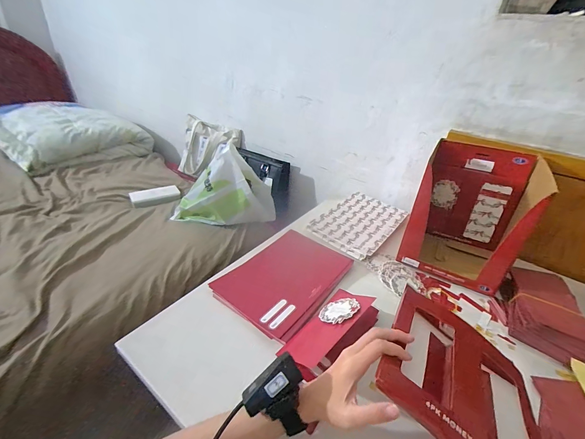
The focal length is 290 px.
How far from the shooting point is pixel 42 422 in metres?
0.52

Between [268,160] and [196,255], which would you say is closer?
[196,255]

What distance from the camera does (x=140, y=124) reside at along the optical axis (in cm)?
130.9

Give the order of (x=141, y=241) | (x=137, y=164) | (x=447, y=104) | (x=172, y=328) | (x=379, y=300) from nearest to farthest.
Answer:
1. (x=172, y=328)
2. (x=379, y=300)
3. (x=447, y=104)
4. (x=141, y=241)
5. (x=137, y=164)

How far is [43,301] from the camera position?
2.022ft

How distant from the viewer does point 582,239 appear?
2.158 ft

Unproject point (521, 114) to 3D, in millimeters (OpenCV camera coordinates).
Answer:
(499, -228, 622)

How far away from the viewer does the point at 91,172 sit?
3.767 feet

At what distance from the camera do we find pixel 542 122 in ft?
1.99

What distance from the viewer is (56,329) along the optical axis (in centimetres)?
57.8

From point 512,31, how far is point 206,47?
1042mm

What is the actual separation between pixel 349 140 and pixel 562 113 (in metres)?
0.49

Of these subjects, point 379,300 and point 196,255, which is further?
point 196,255

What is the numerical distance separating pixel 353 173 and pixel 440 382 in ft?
2.26

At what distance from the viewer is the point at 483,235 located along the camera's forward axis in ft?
2.31

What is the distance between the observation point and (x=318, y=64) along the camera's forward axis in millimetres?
868

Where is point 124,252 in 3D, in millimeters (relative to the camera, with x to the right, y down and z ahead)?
(-471, 92, 801)

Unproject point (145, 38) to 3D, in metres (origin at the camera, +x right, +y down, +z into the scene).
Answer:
(-0.550, -0.677, 1.068)

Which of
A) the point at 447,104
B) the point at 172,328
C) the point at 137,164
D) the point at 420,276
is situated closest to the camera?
the point at 172,328

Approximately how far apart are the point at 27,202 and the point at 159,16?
85.6cm

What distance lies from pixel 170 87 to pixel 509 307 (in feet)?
4.38

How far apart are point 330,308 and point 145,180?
101.9 cm

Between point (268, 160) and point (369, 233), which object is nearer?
point (369, 233)
